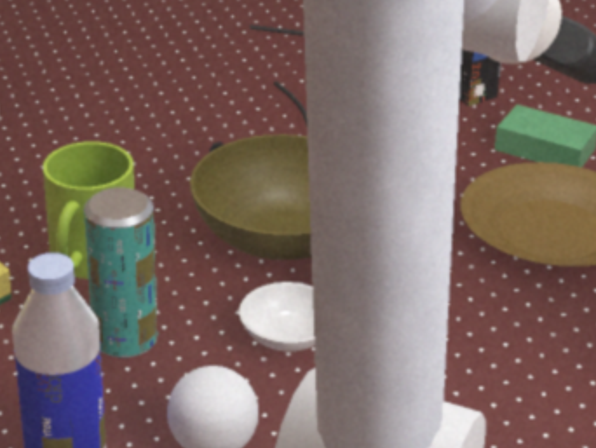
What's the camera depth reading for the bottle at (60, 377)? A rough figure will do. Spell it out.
one hundred one centimetres

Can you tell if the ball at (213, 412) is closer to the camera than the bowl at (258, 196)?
yes

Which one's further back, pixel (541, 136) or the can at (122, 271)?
pixel (541, 136)

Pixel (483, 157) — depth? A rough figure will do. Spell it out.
one hundred forty-five centimetres

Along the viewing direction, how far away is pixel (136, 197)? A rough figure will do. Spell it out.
one hundred thirteen centimetres

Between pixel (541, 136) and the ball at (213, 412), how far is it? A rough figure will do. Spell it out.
fifty-three centimetres

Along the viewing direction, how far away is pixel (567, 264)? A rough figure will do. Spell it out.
one hundred twenty-seven centimetres

